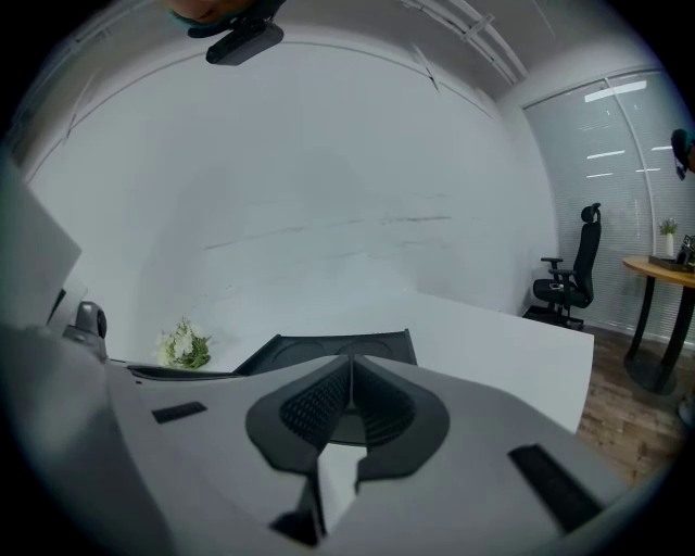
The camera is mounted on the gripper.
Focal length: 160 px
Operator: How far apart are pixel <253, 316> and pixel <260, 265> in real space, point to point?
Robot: It's about 15.4 cm.
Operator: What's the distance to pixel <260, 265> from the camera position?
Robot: It's 43.6 cm away.
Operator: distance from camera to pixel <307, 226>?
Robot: About 47.3 cm from the camera.
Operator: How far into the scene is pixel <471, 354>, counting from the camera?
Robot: That's 24.2 cm.
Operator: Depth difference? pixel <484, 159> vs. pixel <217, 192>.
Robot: Roughly 42.8 cm.
